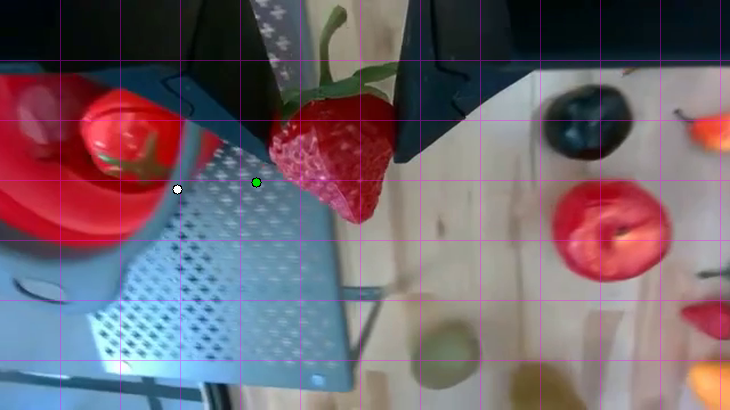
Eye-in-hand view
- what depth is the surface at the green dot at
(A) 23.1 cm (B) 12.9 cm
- (A)
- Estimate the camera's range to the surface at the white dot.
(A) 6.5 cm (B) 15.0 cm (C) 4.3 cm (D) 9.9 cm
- (B)
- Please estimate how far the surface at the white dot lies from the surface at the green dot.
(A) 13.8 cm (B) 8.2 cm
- (B)
